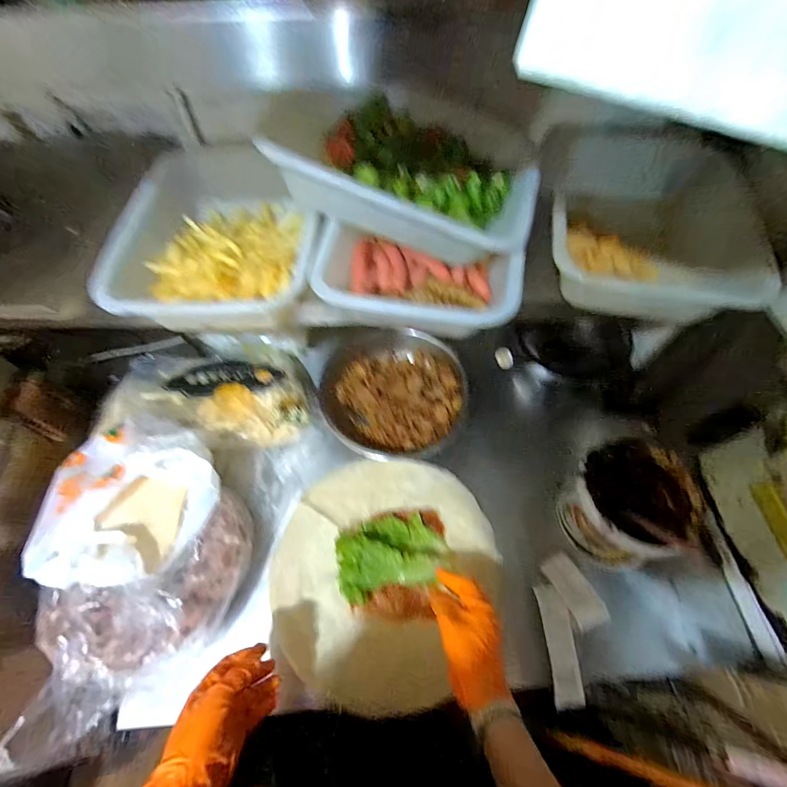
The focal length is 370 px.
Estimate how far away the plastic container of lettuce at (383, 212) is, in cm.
48.9
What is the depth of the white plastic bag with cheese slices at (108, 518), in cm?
59.1
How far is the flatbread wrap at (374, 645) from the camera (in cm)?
62.1
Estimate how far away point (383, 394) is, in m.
0.720
